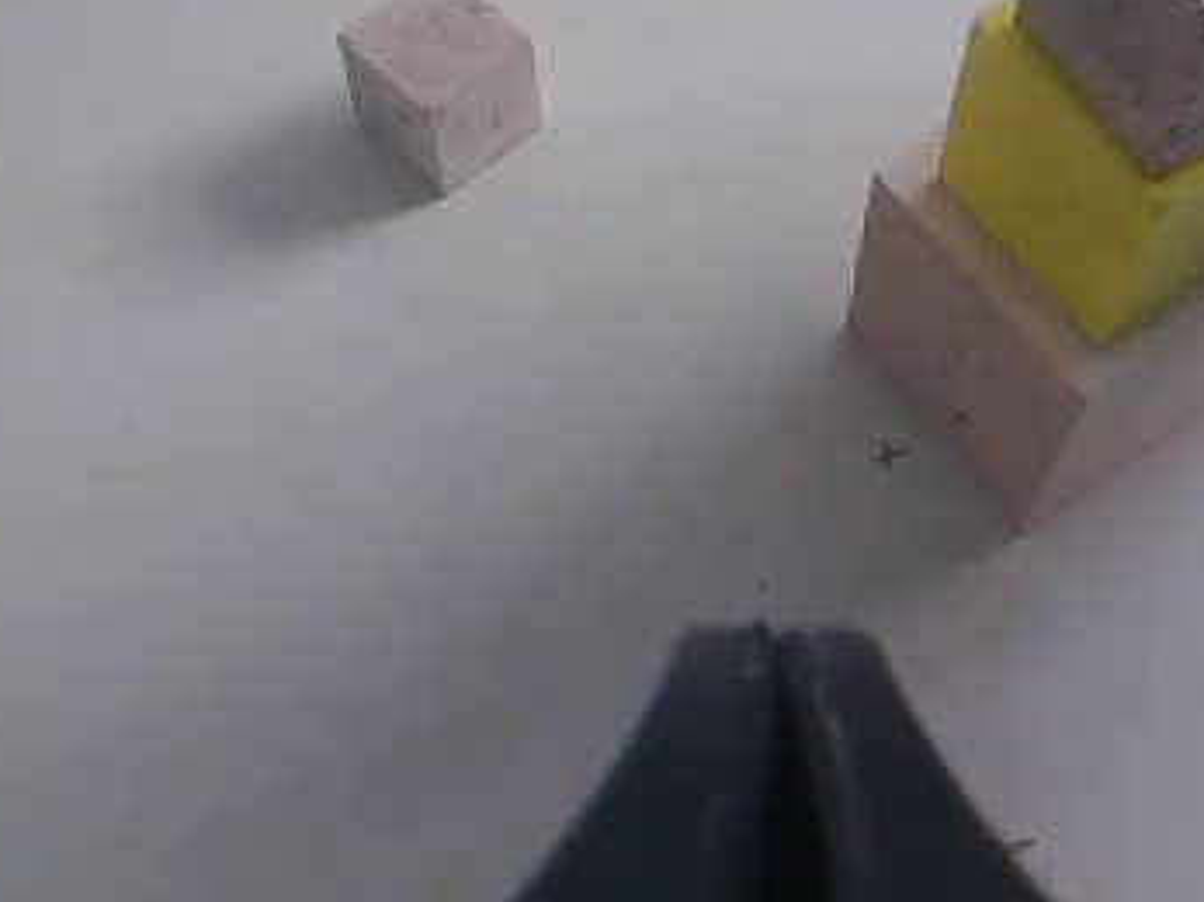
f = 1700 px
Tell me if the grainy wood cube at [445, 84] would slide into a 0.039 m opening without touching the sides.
no
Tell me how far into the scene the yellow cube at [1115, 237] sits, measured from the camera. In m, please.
0.362 m
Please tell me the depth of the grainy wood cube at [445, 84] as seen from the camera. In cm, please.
47.0 cm
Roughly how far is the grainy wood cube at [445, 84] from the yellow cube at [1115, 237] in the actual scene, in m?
0.201 m
